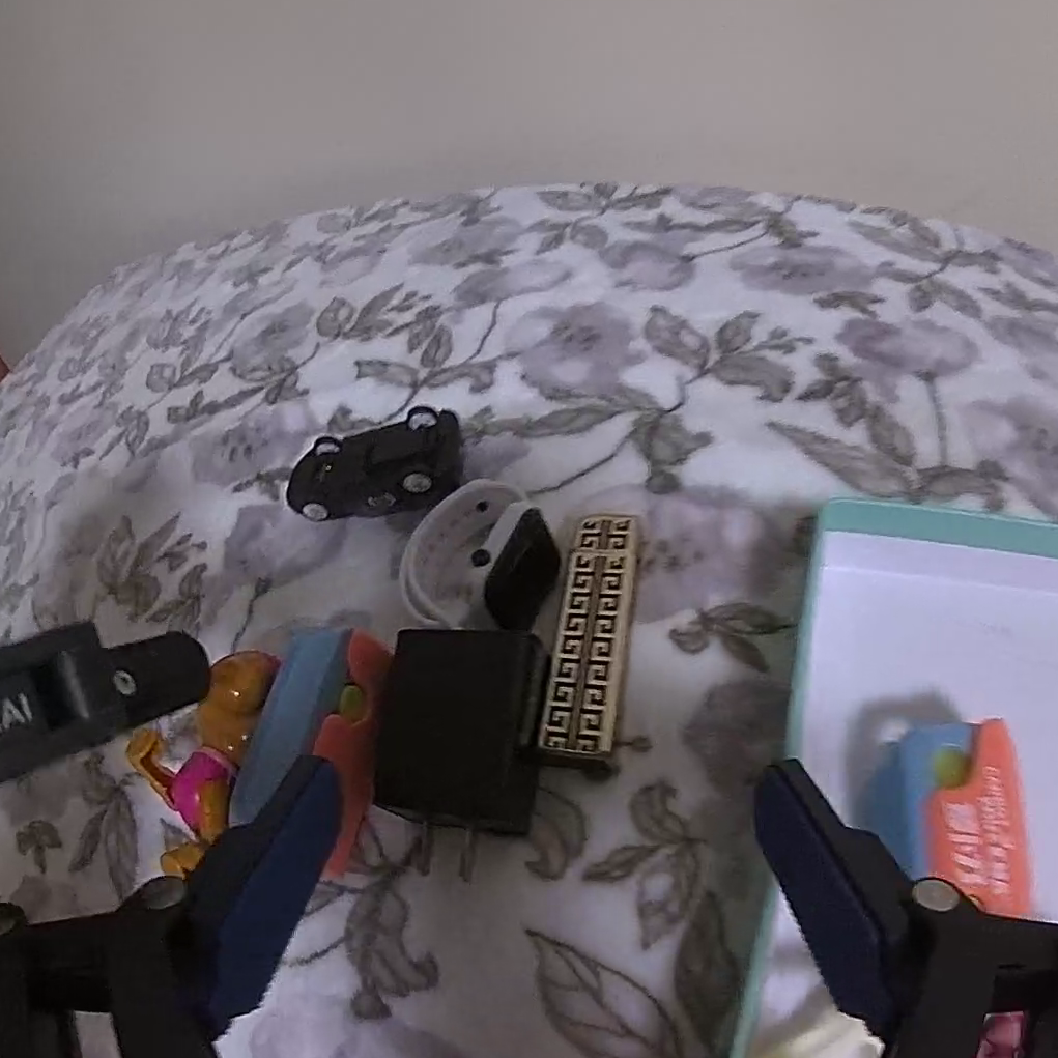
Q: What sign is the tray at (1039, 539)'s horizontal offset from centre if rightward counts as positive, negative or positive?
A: positive
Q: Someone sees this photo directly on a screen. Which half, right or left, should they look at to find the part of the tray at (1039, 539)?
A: right
